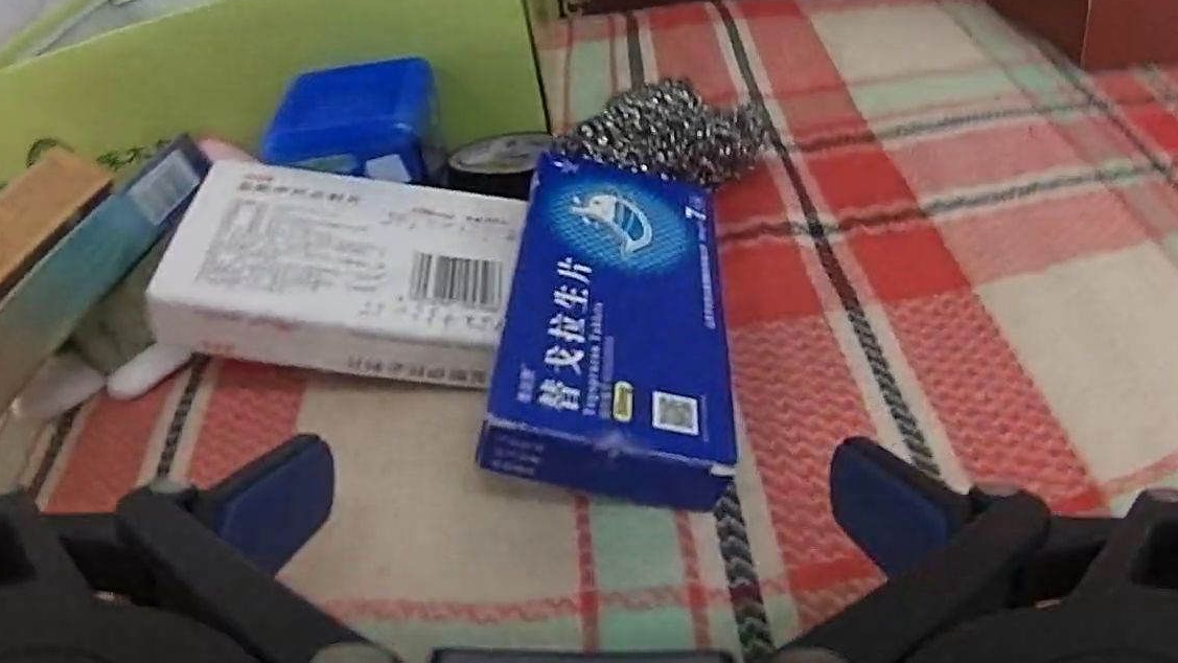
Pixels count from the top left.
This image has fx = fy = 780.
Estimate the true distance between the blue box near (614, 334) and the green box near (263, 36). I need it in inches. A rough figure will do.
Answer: About 7 inches.
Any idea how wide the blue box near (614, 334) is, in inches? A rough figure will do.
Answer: About 2 inches.
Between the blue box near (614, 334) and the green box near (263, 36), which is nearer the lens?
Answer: The blue box.
